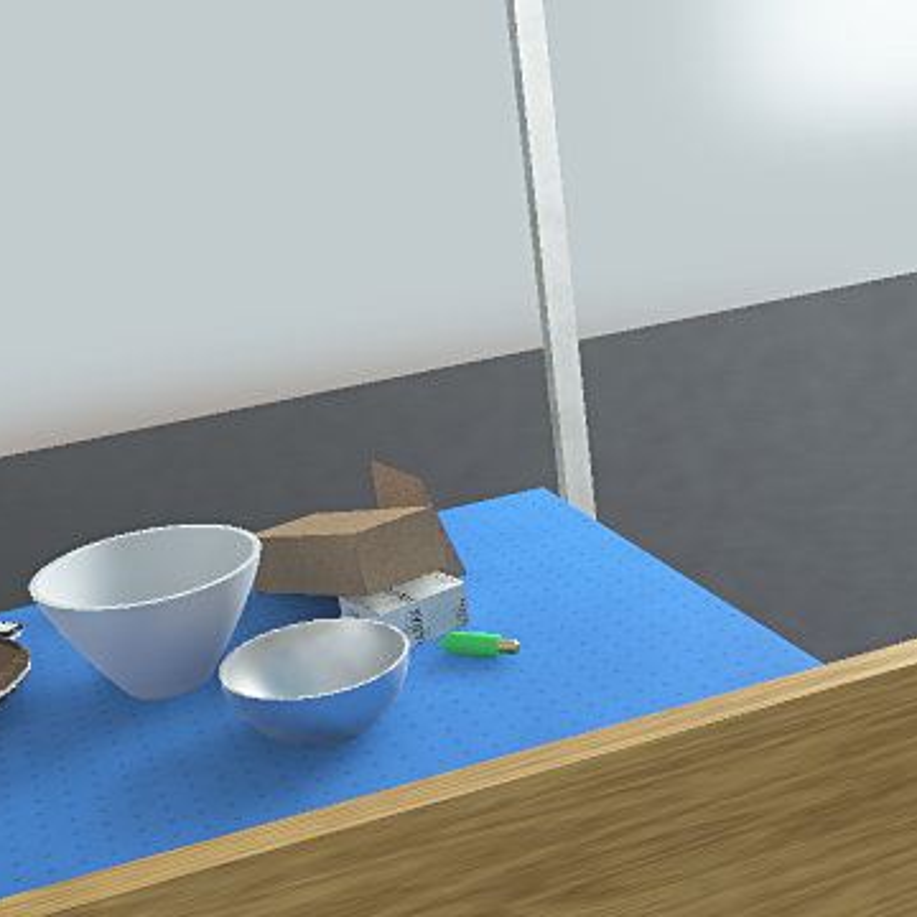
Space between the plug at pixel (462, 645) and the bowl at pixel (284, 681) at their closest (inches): 2.4 in
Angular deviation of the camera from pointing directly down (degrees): 74 degrees
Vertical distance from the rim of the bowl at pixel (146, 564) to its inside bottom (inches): 3.1 in
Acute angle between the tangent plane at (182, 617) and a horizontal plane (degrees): 66 degrees
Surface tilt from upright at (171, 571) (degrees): 28 degrees
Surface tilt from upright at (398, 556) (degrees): 13 degrees
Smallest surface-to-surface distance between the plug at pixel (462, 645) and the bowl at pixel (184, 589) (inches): 5.3 in
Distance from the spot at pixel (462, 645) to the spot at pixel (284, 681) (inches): 4.8 in
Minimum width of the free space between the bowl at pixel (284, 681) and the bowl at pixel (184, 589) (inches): 1.2 in
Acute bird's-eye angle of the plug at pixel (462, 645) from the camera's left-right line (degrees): 25 degrees
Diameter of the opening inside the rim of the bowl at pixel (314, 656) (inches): 4.5 in
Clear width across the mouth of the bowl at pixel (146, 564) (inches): 5.8 in
